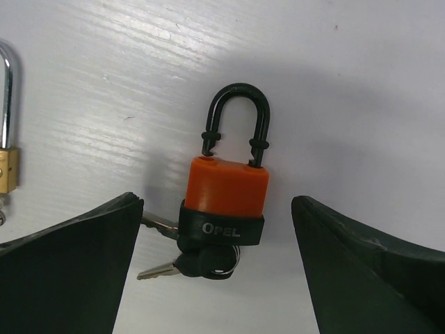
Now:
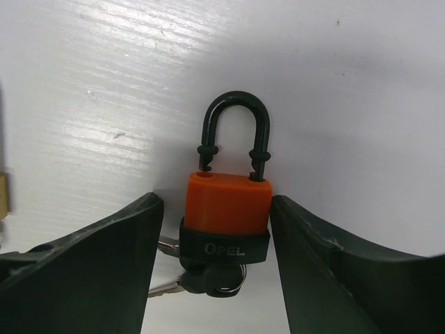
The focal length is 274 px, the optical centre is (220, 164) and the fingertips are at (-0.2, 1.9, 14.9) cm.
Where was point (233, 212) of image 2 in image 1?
[231, 194]
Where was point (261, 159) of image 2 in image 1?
[260, 147]
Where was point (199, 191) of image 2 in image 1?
[201, 173]
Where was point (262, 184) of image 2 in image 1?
[260, 170]
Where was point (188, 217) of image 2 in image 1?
[188, 198]
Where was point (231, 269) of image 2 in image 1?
[225, 251]
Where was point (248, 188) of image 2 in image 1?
[247, 173]
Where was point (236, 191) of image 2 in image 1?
[235, 174]
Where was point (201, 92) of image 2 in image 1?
[209, 83]
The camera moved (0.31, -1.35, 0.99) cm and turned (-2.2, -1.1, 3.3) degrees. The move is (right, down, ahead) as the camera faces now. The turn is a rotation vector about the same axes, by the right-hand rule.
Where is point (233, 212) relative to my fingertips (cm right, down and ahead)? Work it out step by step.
Match in image 1: (231, 194)
Lens distortion: small
Without the rotation = (231, 194) rotated by (2.2, 1.1, -3.3) degrees = (238, 183)
Shift in y = 183 - 212 = -29 px
Pixels from centre = 183 - 164 = 19 px
Depth = (focal length × move down - pixels from centre × move ahead) / shift = (274 × (-1.35) - 19 × 0.99) / (-29) = (-369.9 - 18.81) / (-29) = -388.71 / (-29) = 13.4 cm
Right of the camera = (x - centre x) × depth / focal length = (233 - 220) × 13.4 / 274 = 0.6 cm
Down from the camera = (y - centre y) × depth / focal length = (212 - 164) × 13.4 / 274 = 2.3 cm
From the fingertips = (right, down, depth) - fingertips = (0.6, 2.3, 13.4) - (-0.2, 1.9, 14.9) = (0.8, 0.4, -1.5) cm
Between the fingers? yes
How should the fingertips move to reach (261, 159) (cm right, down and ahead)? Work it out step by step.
Match in image 1: (260, 147)
Lens distortion: small
Without the rotation = (260, 147) rotated by (2.2, 1.1, -3.3) degrees = (264, 134)
Shift in y = 134 - 159 = -25 px
Pixels from centre = 134 - 164 = -30 px
Depth = (focal length × move down - pixels from centre × move ahead) / shift = (274 × (-1.35) - (-30) × 0.99) / (-25) = (-369.9 - (-29.7)) / (-25) = -340.2 / (-25) = 13.6 cm
Right of the camera = (x - centre x) × depth / focal length = (261 - 220) × 13.6 / 274 = 2.0 cm
Down from the camera = (y - centre y) × depth / focal length = (159 - 164) × 13.6 / 274 = -0.2 cm
From the fingertips = (right, down, depth) - fingertips = (2.0, -0.2, 13.6) - (-0.2, 1.9, 14.9) = (2.2, -2.1, -1.3) cm
Between the fingers? no
